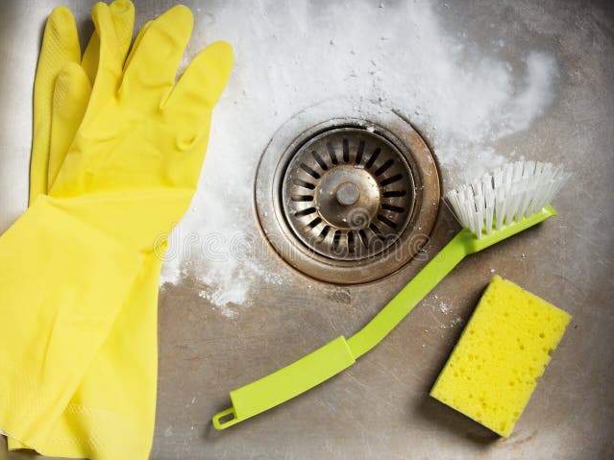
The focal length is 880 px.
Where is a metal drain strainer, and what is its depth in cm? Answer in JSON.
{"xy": [347, 191], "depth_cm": 55.1}
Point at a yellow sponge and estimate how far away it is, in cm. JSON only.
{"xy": [501, 356], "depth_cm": 52.5}
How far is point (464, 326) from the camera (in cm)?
54.2
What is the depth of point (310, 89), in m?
0.555
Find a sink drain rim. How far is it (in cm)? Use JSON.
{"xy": [309, 131], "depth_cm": 55.4}
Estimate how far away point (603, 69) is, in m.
0.549
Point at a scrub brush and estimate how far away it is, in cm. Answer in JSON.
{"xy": [481, 230], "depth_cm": 53.3}
